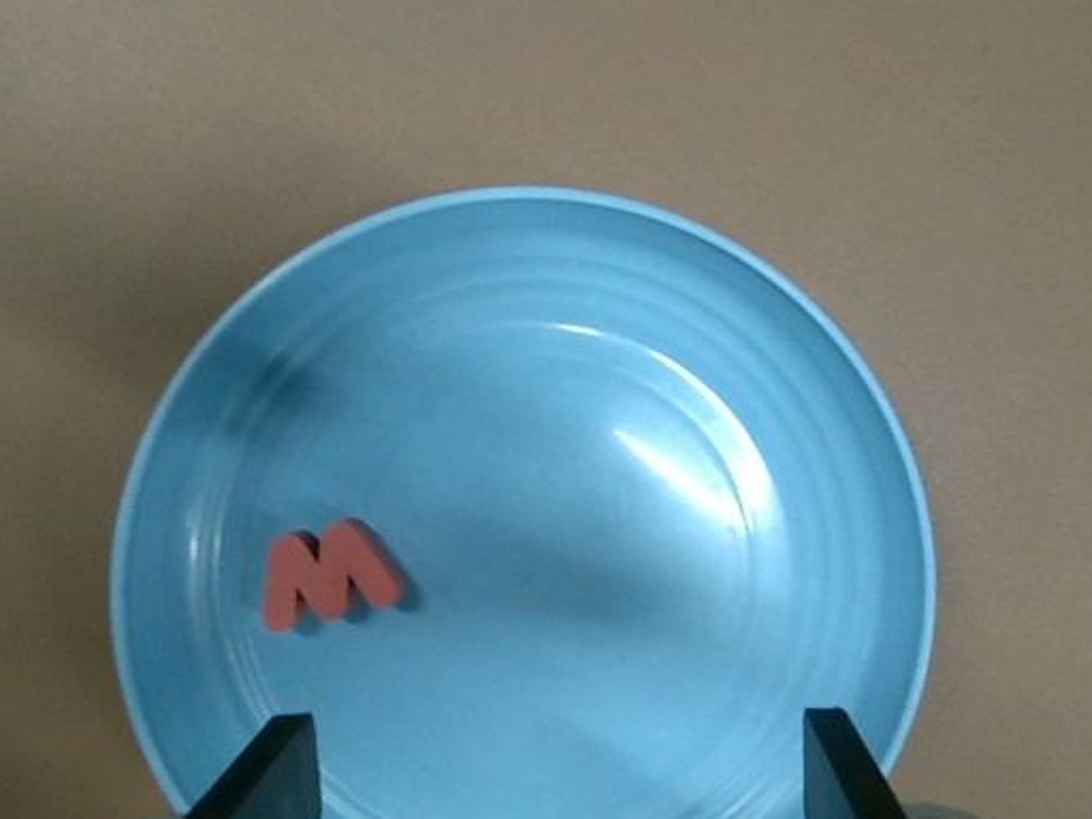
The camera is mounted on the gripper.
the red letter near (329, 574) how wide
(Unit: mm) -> 21 millimetres
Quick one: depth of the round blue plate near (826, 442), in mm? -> 212 millimetres
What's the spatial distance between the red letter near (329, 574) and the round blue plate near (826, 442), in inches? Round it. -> 5 inches
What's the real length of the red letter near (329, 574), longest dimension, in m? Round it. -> 0.03 metres
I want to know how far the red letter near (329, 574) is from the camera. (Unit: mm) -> 208 millimetres
